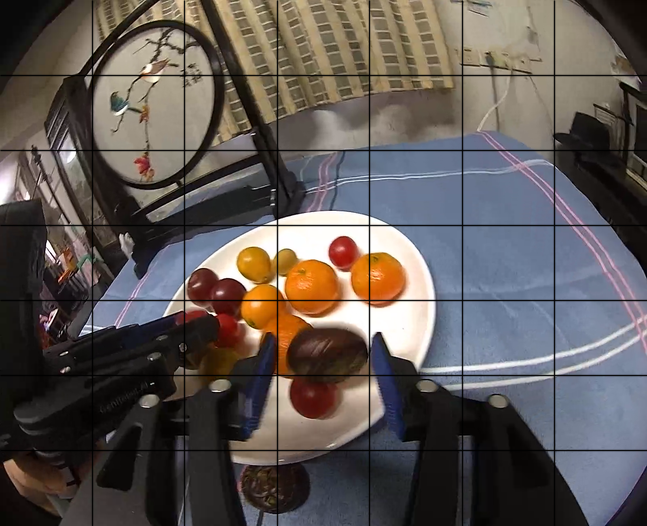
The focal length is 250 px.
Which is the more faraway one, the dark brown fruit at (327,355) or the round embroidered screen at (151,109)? the round embroidered screen
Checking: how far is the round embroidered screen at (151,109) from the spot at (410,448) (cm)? 50 centimeters
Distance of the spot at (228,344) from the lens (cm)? 20 centimeters
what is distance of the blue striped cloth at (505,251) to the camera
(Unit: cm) 20 centimeters
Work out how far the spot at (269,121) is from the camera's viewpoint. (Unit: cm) 73 centimeters
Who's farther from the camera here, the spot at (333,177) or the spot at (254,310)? the spot at (333,177)
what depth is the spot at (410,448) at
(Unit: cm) 12 centimeters
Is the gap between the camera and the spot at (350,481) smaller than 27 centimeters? yes
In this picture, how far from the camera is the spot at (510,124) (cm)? 65 centimeters
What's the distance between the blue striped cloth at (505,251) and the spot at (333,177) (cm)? 31 centimeters
